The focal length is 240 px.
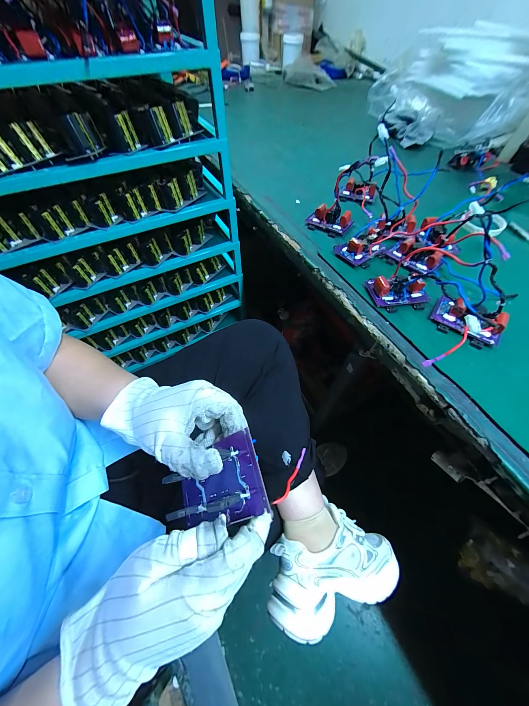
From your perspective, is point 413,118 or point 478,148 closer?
point 478,148

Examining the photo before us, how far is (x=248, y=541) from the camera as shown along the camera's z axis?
16.9 cm

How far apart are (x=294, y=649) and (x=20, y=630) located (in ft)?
2.856

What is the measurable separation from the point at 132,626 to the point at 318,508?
12.91 inches

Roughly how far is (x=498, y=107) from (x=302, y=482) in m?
1.188

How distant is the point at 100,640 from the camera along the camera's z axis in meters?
0.153

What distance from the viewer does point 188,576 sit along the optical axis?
0.525 feet

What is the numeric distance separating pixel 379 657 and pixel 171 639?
0.933m

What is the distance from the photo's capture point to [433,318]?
39.7cm

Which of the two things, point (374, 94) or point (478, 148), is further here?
point (374, 94)

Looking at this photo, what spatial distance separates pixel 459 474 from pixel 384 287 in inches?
12.78

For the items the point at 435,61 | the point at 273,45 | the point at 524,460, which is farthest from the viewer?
the point at 273,45

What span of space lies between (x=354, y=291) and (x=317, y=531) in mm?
414

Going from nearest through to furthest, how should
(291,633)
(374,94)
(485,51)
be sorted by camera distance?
(291,633)
(485,51)
(374,94)

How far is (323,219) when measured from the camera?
1.844ft

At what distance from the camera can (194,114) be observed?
556 mm

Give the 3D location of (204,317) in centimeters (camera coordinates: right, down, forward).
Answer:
(-22.4, -13.0, 89.3)

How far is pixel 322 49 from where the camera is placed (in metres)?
1.405

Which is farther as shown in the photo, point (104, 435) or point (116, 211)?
point (116, 211)

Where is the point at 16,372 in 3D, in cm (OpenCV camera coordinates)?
(-21.5, 1.7, 20.8)

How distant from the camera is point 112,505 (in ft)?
0.944

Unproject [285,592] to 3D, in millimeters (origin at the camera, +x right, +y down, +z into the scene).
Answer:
(32, 356, 358)

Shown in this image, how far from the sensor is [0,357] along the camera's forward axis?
0.200 m
